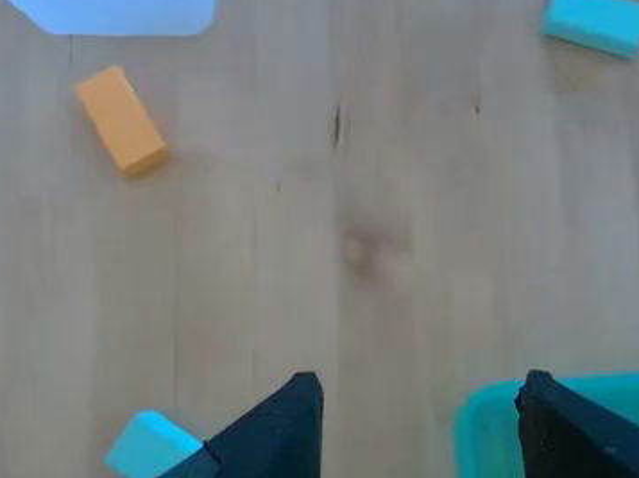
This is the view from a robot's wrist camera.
Which way the mint green block at pixel (x=595, y=20) moves to reach the orange block at pixel (x=113, y=108), left or right in the image: left.
The mint green block at pixel (x=595, y=20) is the target; the vertical direction the orange block at pixel (x=113, y=108) needs to travel in the image is up.
